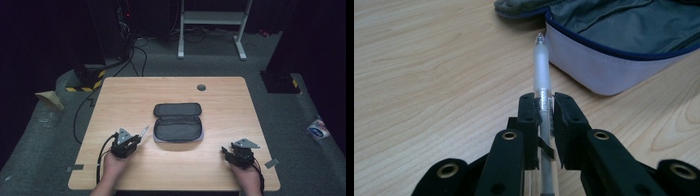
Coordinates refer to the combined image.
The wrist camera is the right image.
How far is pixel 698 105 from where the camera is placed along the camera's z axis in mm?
155

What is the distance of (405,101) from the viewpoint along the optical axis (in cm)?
16.3

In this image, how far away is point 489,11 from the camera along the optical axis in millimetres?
255

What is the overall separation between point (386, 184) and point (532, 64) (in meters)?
0.156

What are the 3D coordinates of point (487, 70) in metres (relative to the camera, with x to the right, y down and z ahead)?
(-0.041, -0.029, 0.185)

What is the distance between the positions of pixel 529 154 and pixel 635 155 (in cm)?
9.6

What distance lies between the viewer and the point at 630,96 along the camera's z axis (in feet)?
0.532

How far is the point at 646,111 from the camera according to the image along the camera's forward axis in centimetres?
15.3

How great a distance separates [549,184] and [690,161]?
0.387 feet

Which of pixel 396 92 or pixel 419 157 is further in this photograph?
pixel 396 92

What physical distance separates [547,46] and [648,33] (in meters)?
0.125

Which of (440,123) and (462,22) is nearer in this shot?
(440,123)

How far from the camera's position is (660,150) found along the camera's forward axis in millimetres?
132

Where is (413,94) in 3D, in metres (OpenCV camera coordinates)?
(-0.108, -0.004, 0.168)

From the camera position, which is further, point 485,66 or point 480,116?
point 485,66

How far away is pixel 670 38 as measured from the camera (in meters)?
0.189

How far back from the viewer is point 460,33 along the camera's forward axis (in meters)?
0.224

